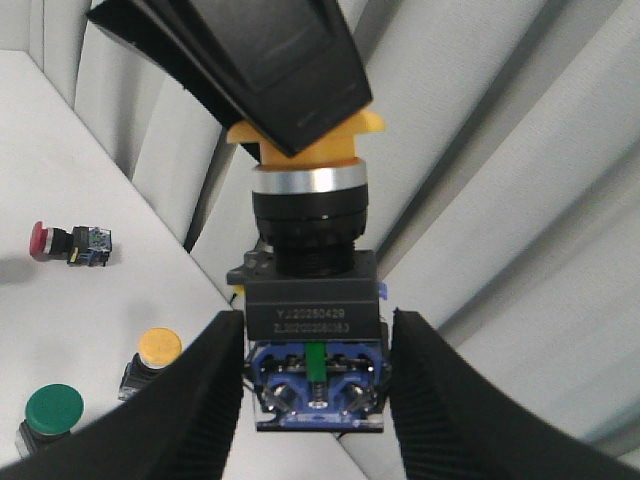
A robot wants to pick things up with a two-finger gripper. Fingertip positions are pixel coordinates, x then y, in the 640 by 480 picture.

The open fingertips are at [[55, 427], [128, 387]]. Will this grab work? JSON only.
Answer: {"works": false, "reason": "finger_hits_object"}

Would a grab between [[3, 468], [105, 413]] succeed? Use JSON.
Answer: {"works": true}

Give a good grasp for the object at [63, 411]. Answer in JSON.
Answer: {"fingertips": [[7, 417], [90, 431]]}

